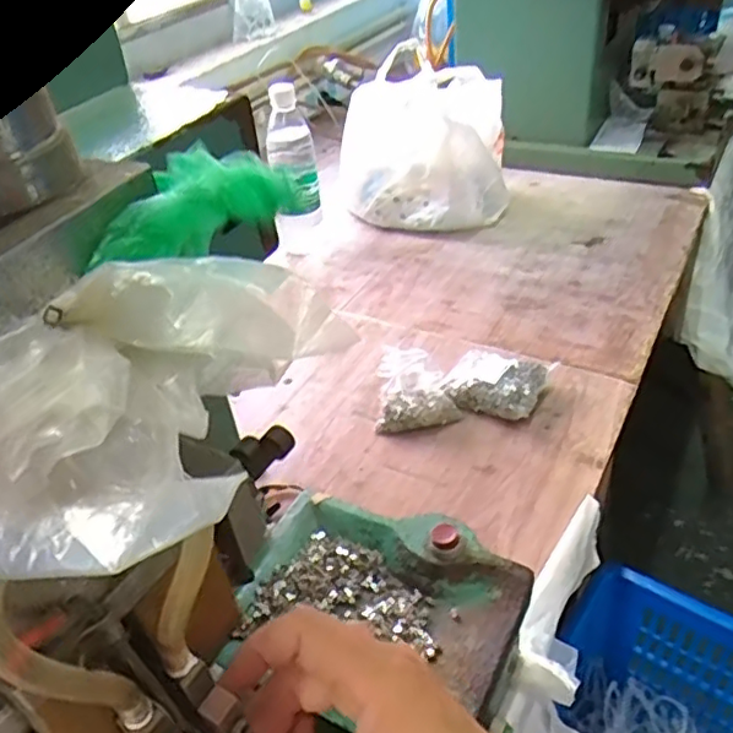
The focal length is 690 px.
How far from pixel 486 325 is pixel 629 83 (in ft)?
1.76

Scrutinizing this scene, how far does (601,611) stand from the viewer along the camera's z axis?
1000 mm

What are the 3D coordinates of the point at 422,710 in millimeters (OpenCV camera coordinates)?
(20, 124, 250)

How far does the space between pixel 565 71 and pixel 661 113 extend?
6.37 inches

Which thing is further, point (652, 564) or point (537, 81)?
point (652, 564)

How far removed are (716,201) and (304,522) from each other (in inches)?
32.05

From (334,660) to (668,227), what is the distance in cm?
86.9

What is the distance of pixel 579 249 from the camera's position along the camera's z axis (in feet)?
3.11

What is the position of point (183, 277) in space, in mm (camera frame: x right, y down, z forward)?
(-39, -19, 146)

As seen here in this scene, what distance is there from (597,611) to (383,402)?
0.55 metres

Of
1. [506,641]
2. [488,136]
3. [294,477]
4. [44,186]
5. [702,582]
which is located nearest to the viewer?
[44,186]

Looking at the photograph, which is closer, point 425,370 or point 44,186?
point 44,186

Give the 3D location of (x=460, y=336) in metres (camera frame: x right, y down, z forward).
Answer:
(0.108, -0.035, 0.796)

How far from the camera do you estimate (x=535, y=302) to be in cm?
84.1

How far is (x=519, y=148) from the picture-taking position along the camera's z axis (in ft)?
4.04

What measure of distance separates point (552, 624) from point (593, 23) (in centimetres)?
77.4

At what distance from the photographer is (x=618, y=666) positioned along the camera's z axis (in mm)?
1027

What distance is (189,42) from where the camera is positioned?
52.28 inches

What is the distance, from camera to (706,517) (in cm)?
146.6

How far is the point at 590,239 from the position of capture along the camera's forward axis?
958 millimetres

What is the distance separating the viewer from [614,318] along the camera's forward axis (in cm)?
81.3

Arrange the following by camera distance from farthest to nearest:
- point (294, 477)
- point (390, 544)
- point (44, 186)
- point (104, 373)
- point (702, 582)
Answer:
point (702, 582), point (294, 477), point (390, 544), point (44, 186), point (104, 373)

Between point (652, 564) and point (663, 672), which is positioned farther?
point (652, 564)
